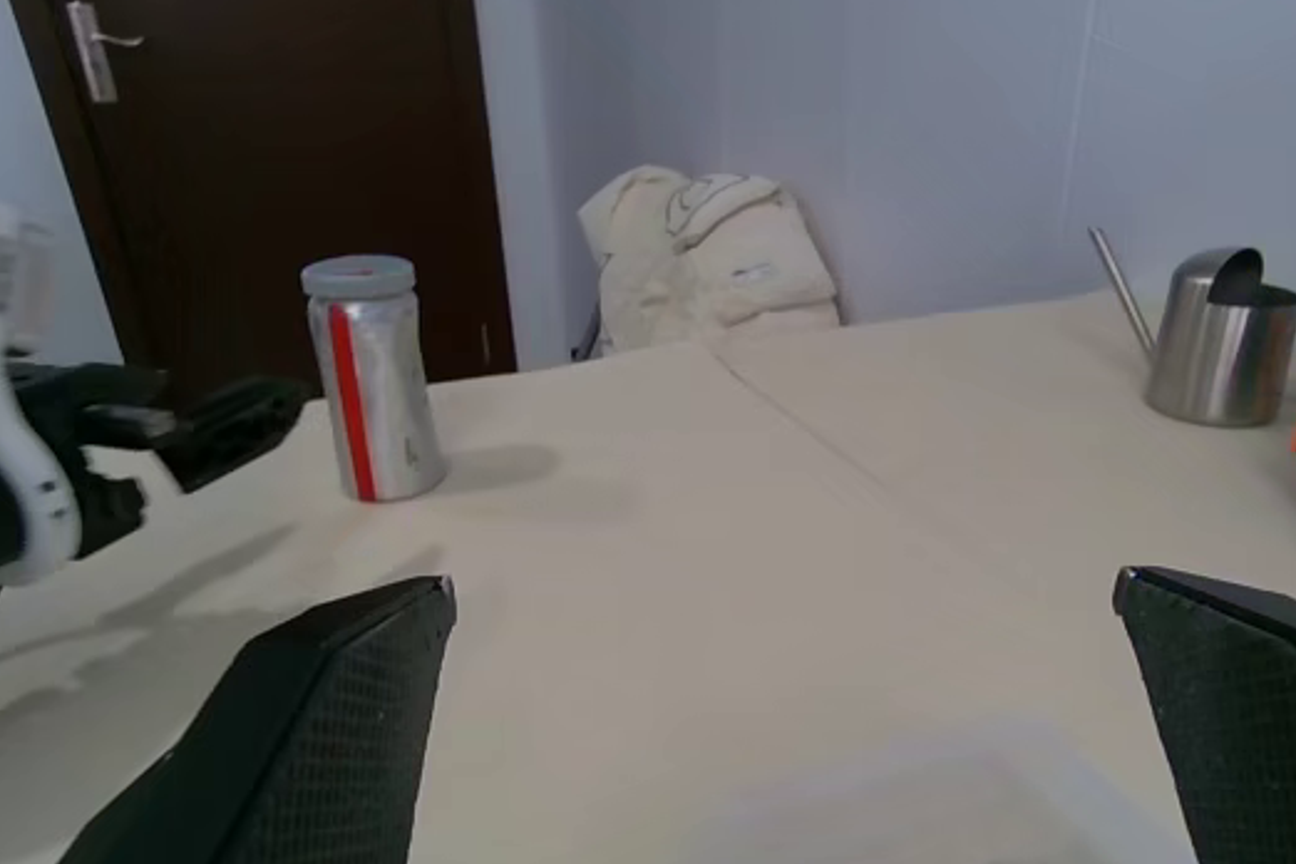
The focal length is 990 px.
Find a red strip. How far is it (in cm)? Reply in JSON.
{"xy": [346, 376], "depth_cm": 46.2}
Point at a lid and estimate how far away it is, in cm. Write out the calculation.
Pixel: (368, 276)
Endpoints: (301, 278), (415, 278)
Size in the image = 415 - 301 = 114 px
Physical size ≈ 5.0 cm
Distance from the camera = focal length · physical size / size in the image = 990 · 5.0 / 114 = 43.4 cm
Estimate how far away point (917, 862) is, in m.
0.276
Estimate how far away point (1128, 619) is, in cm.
10.2
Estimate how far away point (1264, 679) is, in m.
0.077
